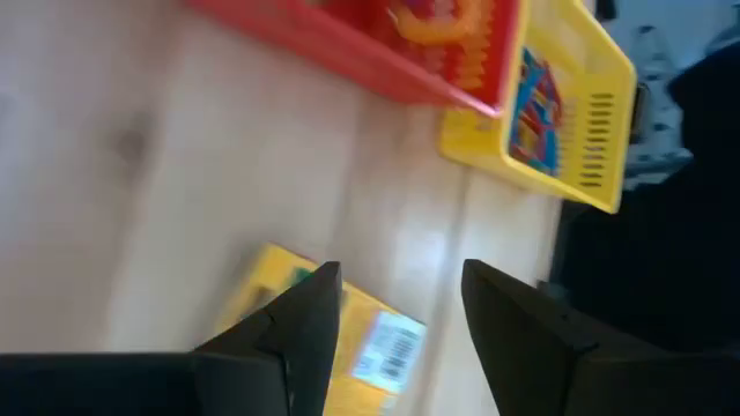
Work out which of the spot at pixel (626,131) and the spot at pixel (286,44) is closer to the camera.

The spot at pixel (286,44).

How far off is the spot at pixel (120,112) from whoever took this picture (cm)?

13.8 cm.

So how far away from us is the spot at pixel (348,200) in this picture (cm)?

20.3 cm.

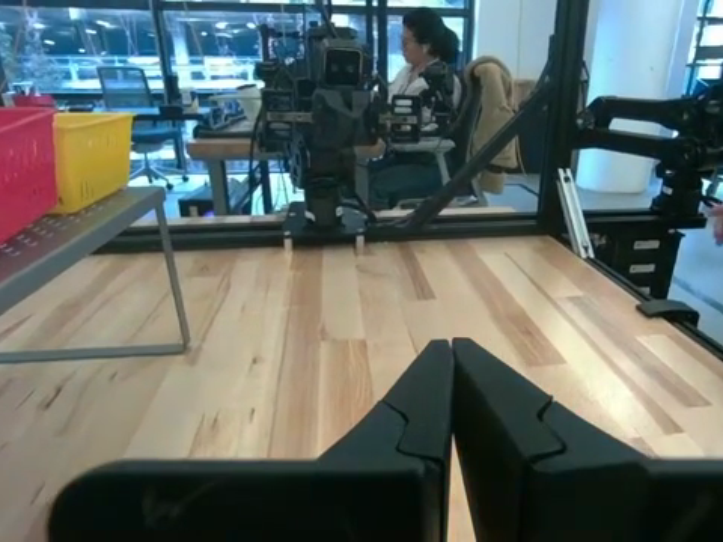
Work out which of the spot at pixel (302,285) and the spot at pixel (702,151) is closer to the camera.

The spot at pixel (302,285).

How far off is the spot at pixel (713,434) from whoever took this picture (cm)?

32.9 cm.

So how far away from us is the spot at pixel (116,23) in this picture (cm)?

404.1 cm.

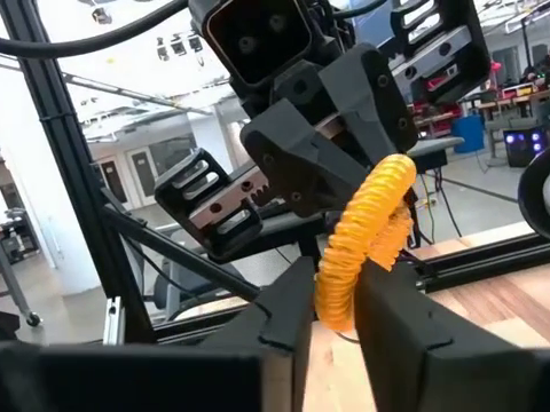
Work out which of the spot at pixel (473,213) and the spot at pixel (485,62) is closer to the camera.

The spot at pixel (485,62).

How far off is the spot at pixel (407,86) from whoever took this picture (cm)?

18.4 cm.

So how far away from us is the spot at pixel (414,267) in this picture (cm)?

54.8 cm.

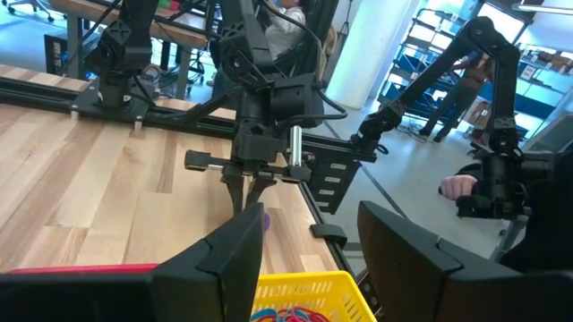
Work out which of the spot at pixel (118,242) and the spot at pixel (532,46) is closer to the camera.

The spot at pixel (118,242).

How far off is the spot at pixel (517,31) from whoever took this picture (cm)?

455.2 cm.

So how far away from us is the spot at pixel (351,57) in this picture (cm)?

402.5 cm.

